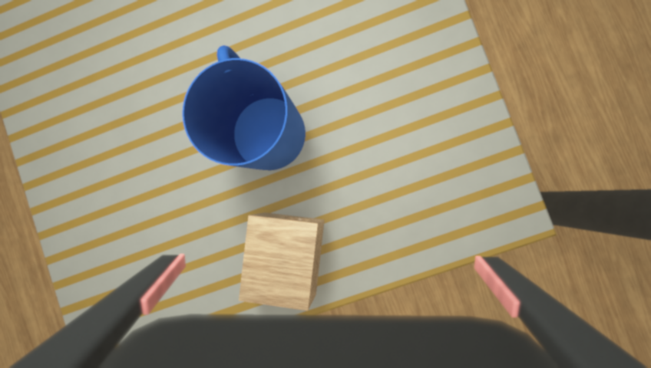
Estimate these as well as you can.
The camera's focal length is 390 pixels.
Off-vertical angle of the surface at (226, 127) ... 2°
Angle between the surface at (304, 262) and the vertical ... 90°
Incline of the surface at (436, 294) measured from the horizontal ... 0°
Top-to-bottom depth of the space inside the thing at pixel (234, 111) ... 10.9 cm
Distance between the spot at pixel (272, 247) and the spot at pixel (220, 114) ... 13.6 cm
